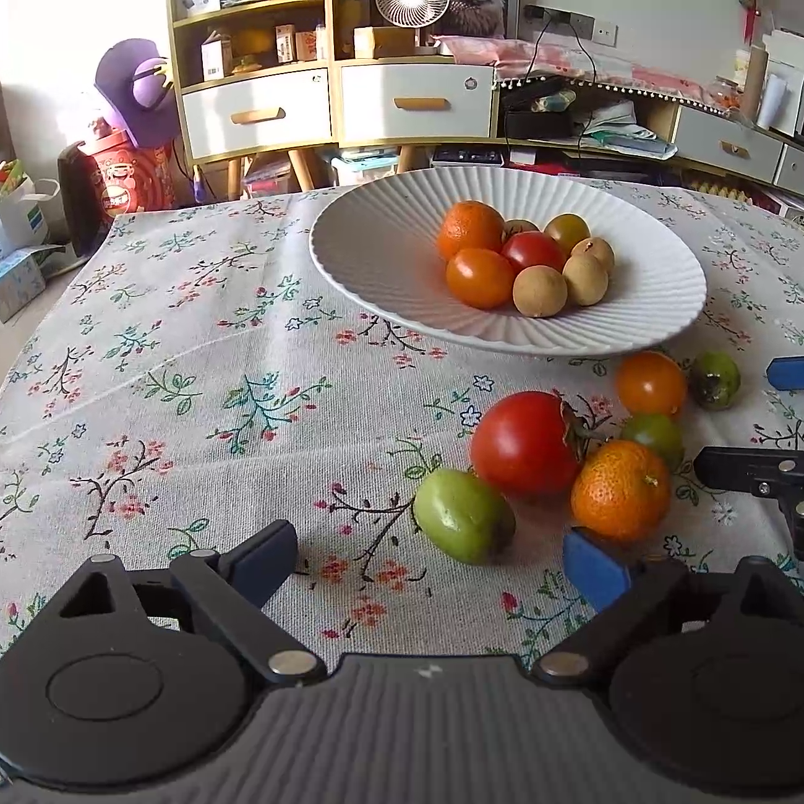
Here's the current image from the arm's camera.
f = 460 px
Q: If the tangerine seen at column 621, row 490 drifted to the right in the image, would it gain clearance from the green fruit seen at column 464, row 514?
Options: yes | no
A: yes
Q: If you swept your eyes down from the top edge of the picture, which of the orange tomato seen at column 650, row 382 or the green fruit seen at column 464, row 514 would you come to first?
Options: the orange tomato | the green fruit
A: the orange tomato
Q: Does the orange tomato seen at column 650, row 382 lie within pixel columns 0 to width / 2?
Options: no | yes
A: no
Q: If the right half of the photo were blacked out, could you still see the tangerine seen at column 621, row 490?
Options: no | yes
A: no
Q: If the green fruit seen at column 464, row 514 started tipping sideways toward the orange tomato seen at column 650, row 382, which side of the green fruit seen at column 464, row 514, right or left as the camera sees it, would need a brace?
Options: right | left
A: right
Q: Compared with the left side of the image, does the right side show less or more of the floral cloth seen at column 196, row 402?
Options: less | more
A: less
